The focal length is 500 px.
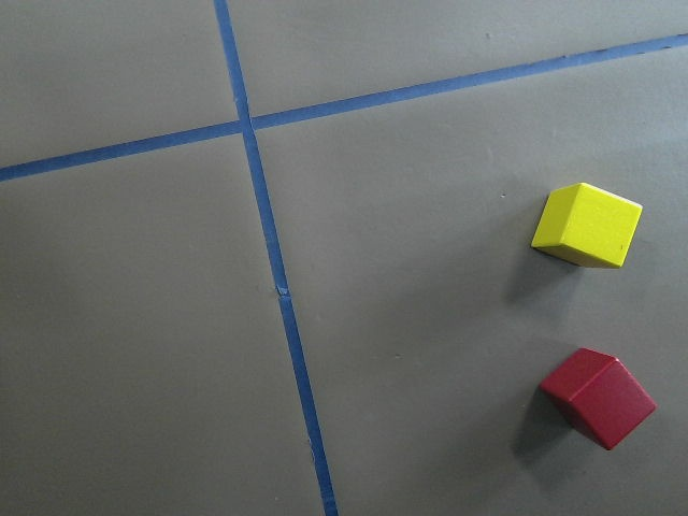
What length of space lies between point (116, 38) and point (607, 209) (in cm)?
39.0

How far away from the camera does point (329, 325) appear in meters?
0.392

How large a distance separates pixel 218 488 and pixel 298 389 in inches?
3.80

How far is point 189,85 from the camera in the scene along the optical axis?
0.387 m

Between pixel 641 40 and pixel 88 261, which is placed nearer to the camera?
pixel 88 261

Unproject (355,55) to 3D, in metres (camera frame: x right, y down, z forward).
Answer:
(0.009, -0.163, 0.397)

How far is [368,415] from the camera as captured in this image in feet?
1.290

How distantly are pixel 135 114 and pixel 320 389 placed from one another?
25.7cm

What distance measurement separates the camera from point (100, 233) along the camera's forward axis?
0.381 meters

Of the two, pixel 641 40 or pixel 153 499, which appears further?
pixel 641 40

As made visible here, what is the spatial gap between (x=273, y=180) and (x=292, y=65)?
0.092m

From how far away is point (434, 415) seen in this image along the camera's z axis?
397 mm

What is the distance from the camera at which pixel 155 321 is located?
15.07 inches

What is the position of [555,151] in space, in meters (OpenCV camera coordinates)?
(0.173, -0.089, 0.408)

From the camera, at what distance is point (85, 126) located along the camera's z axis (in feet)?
1.252

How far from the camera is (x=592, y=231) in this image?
35.7 cm

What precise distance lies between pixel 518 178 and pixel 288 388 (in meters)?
0.249

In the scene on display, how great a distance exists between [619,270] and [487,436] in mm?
174

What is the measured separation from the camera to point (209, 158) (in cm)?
38.8

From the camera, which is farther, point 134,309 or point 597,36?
point 597,36

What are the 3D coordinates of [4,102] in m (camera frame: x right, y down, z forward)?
(-0.258, -0.120, 0.377)
